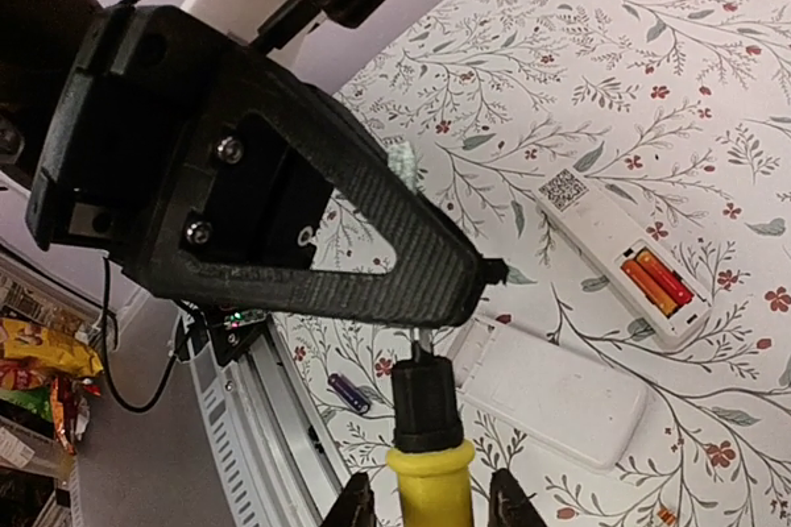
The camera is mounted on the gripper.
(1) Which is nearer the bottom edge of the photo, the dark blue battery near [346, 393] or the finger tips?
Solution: the finger tips
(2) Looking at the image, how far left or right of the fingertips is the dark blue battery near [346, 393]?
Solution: left by 5.8 cm
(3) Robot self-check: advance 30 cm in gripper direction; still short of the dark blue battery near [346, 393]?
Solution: no
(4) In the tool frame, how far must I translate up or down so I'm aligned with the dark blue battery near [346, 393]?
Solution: down by 13.7 cm
